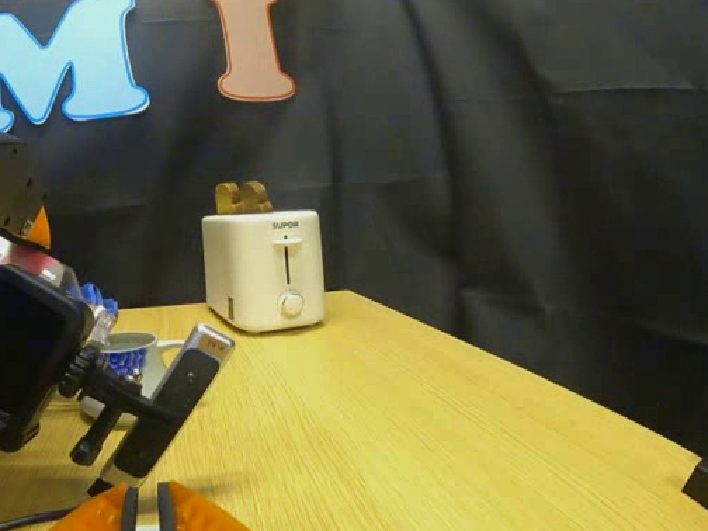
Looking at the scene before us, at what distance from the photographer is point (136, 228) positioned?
0.67 meters

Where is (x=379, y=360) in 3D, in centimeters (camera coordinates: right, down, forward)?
(3.2, 10.9, 46.8)

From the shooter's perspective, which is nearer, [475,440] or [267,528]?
[267,528]

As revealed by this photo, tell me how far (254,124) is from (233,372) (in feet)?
1.75

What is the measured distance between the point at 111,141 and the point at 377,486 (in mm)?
691

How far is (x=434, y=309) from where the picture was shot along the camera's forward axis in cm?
81.1

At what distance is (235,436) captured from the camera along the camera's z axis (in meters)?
0.29

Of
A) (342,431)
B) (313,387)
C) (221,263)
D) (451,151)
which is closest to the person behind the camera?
(342,431)

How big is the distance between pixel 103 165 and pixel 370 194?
483mm

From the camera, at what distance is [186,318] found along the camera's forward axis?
632mm

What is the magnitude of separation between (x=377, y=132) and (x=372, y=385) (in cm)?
59.0

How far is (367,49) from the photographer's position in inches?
32.35

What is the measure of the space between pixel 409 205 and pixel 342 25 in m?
0.44

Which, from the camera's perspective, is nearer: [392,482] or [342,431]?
[392,482]

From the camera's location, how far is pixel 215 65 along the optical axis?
2.363 ft

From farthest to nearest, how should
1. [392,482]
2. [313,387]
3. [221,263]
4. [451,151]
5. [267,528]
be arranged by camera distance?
1. [451,151]
2. [221,263]
3. [313,387]
4. [392,482]
5. [267,528]

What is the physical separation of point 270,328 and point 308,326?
6.4 cm

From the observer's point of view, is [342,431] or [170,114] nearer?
[342,431]

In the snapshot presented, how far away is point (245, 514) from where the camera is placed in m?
0.20

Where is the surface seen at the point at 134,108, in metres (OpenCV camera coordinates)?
(-0.344, -0.313, 0.654)

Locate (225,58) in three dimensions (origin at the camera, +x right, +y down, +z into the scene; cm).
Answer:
(-19.3, -43.6, 72.8)

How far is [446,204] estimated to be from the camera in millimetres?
797

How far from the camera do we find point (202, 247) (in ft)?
2.38
